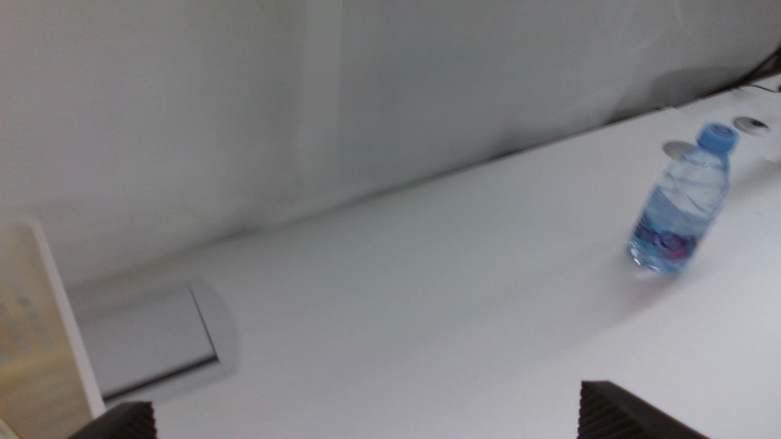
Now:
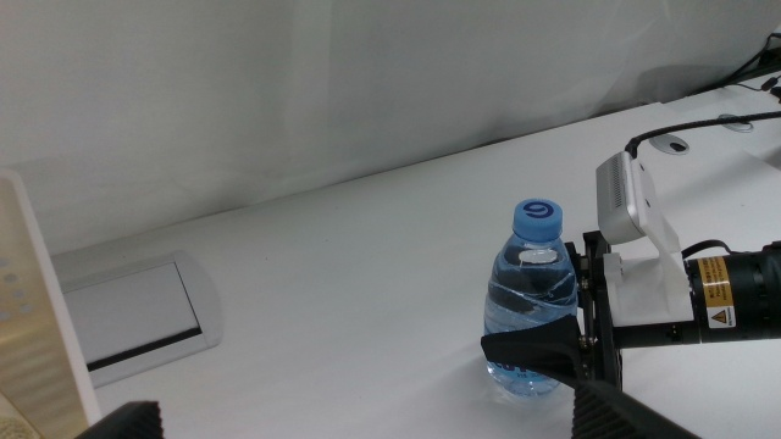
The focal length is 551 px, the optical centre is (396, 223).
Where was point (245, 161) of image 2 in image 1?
[258, 186]
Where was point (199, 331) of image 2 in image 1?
[216, 359]
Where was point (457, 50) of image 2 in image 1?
[466, 67]
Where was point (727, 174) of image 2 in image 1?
[744, 184]
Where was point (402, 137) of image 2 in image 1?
[413, 154]
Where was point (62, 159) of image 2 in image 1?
[78, 193]
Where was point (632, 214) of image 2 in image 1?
moved
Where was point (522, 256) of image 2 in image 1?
moved
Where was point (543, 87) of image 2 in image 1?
[554, 97]
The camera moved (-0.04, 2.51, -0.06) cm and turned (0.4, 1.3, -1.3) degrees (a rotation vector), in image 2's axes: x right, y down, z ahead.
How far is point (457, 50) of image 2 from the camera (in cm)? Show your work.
Same point in image 1: (466, 67)
Lens distortion: small
Corrected for the turn = (466, 67) rotated by (-0.4, -1.3, 1.3) degrees = (457, 73)
Disparity in y = 73 - 50 = 23 px
Pixels from centre = 73 - 223 = -150 px
Depth = (focal length * move down - pixels from centre * move ahead) / disparity = (551 * 2.51 - (-150) * (-0.06)) / 23 = (1383.01 - 9) / 23 = 1374.01 / 23 = 59.7 cm
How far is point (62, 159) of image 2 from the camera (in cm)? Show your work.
Same point in image 1: (78, 193)
Lens distortion: small
Corrected for the turn = (78, 193) rotated by (-0.4, -1.3, 1.3) degrees = (62, 189)
Disparity in y = 189 - 159 = 30 px
Pixels from centre = 189 - 223 = -34 px
Depth = (focal length * move down - pixels from centre * move ahead) / disparity = (551 * 2.51 - (-34) * (-0.06)) / 30 = (1383.01 - 2.04) / 30 = 1380.97 / 30 = 46.0 cm
